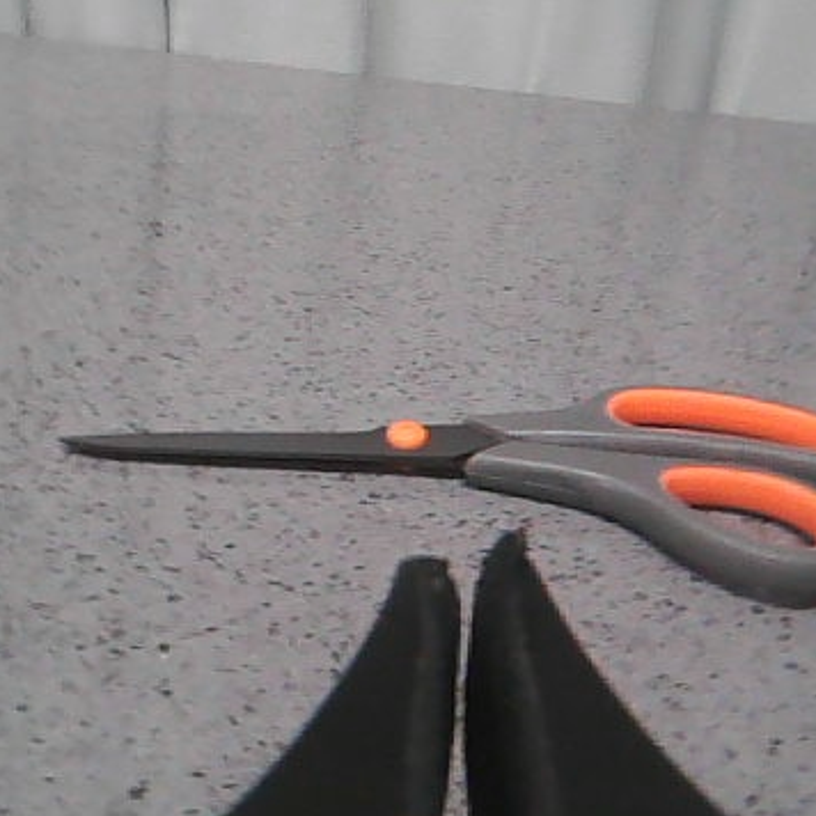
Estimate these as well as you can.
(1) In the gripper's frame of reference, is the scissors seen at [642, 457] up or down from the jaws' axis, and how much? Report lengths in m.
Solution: down: 0.059 m
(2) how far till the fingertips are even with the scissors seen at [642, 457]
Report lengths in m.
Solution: 0.154 m
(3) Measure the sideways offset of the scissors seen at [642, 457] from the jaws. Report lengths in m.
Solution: right: 0.046 m
